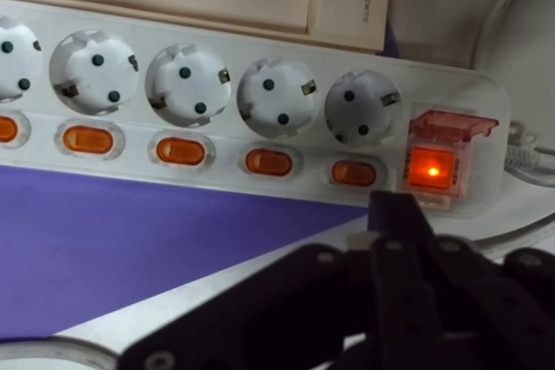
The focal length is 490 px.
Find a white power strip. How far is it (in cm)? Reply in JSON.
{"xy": [156, 82], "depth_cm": 24.1}
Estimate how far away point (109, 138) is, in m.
0.227
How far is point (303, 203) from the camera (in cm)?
27.7
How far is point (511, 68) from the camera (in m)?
0.289
